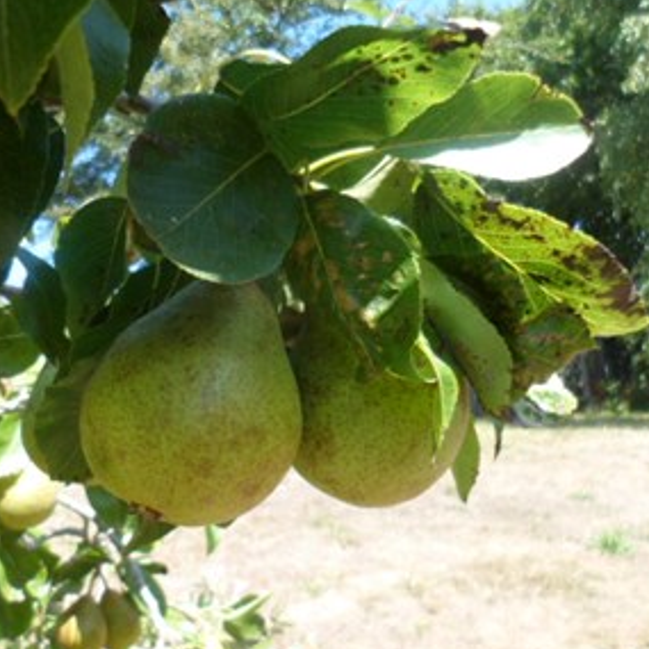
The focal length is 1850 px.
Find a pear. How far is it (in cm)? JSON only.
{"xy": [194, 406], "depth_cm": 63.5}
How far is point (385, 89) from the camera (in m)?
0.61
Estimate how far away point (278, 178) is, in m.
0.64
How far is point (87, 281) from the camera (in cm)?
68.1
